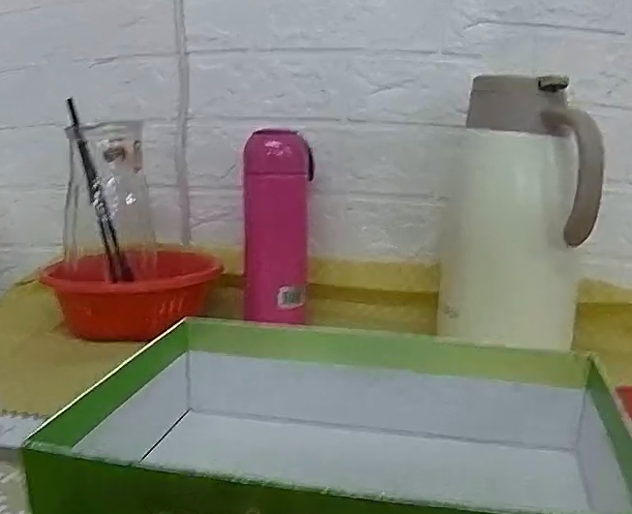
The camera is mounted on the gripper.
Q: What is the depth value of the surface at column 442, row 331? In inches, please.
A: 26.4 in
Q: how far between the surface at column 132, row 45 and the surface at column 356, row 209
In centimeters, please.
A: 31.7 cm
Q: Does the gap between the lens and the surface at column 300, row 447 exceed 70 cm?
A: No
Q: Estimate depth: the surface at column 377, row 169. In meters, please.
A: 0.751 m
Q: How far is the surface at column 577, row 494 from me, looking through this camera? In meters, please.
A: 0.393 m
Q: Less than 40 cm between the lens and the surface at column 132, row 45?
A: No
